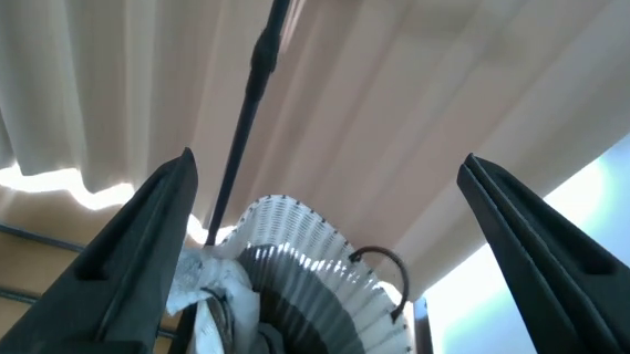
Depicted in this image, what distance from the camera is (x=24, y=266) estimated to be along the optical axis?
0.84m

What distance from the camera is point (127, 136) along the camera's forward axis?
0.94 m

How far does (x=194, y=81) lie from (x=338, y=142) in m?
0.38

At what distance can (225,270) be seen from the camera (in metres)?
0.49

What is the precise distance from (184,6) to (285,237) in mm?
517

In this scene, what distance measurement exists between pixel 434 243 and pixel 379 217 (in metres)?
0.18

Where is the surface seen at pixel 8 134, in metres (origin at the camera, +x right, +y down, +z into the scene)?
(-0.790, -0.110, 0.902)

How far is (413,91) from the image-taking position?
2.694ft

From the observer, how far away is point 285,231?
806mm

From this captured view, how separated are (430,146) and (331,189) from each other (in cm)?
29.9

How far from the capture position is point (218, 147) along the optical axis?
95.4 cm

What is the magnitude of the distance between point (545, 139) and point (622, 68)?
0.18 m

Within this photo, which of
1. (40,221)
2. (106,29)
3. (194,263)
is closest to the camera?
(194,263)

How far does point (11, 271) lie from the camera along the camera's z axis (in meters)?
0.82

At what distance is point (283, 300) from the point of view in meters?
0.91

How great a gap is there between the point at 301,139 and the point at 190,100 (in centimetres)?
28.7

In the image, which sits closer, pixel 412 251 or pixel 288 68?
pixel 288 68

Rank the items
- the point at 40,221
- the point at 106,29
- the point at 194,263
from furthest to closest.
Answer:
the point at 40,221 → the point at 106,29 → the point at 194,263

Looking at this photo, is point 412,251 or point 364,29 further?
point 412,251

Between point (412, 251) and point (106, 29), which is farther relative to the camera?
point (412, 251)

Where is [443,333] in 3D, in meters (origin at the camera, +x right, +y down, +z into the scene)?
(0.383, 0.467, 1.071)

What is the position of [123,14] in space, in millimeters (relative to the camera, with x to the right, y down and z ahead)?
(-378, -320, 703)

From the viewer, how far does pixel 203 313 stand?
547mm
